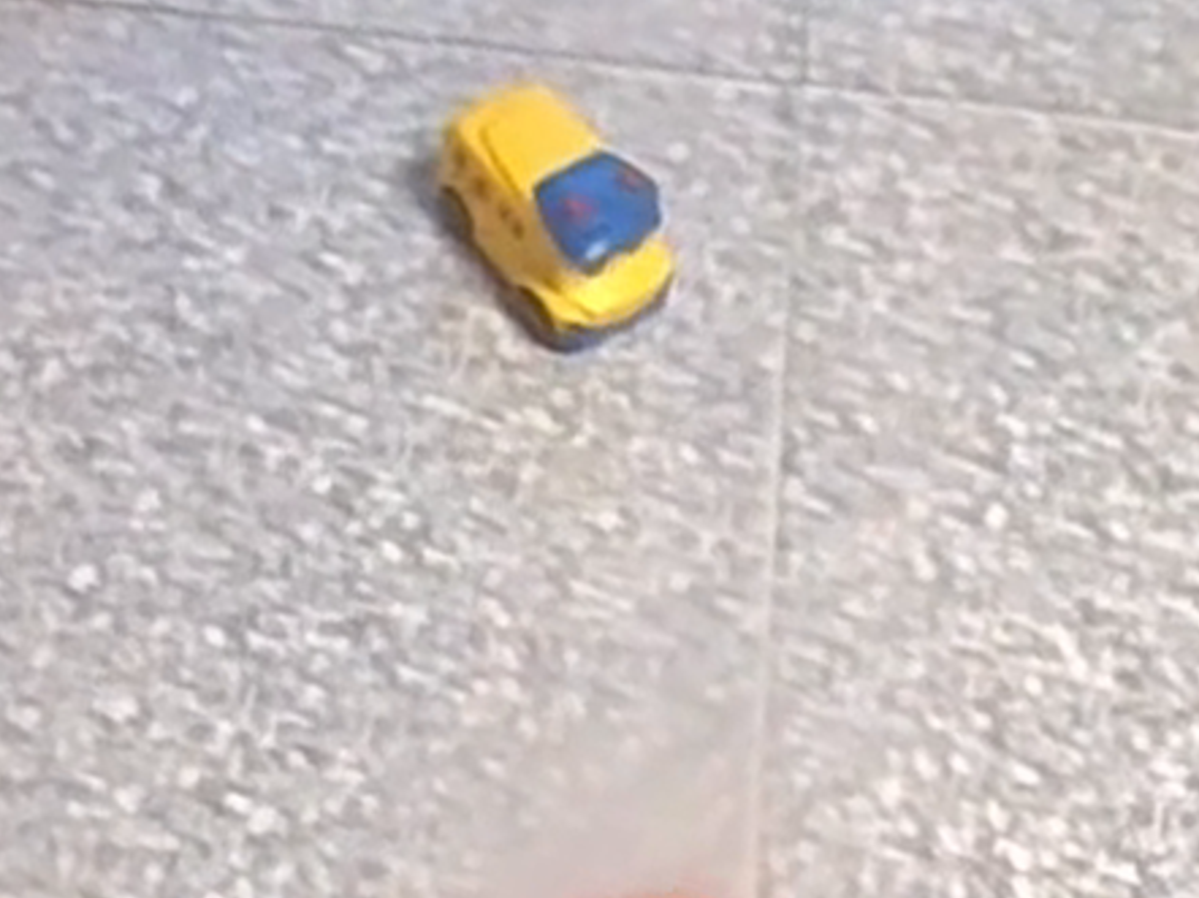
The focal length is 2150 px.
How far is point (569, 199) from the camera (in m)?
0.757
